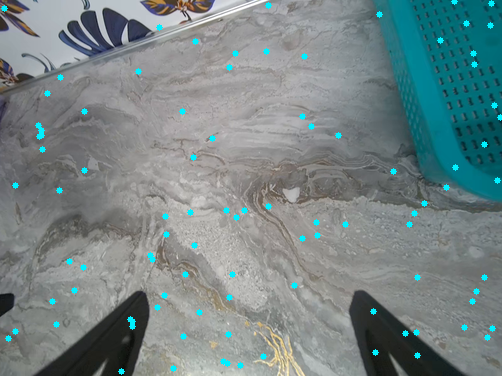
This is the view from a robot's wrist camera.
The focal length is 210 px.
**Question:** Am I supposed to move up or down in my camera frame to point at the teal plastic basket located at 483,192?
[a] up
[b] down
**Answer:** [a]

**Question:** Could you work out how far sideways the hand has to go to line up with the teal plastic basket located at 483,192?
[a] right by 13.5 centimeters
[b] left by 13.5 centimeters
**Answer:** [a]

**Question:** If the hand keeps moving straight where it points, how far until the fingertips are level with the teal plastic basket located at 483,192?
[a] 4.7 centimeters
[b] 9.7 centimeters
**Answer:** [a]

